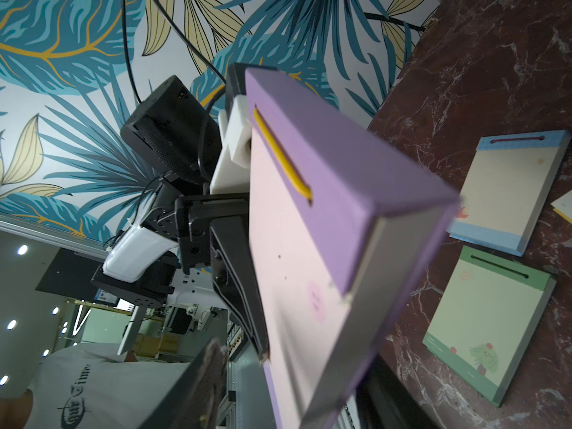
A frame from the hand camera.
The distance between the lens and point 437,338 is 13.2 inches.
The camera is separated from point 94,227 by 27.8 inches.
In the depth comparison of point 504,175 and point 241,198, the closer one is point 241,198.
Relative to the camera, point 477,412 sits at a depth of 11.3 inches.
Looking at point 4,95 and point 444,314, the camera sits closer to point 444,314.
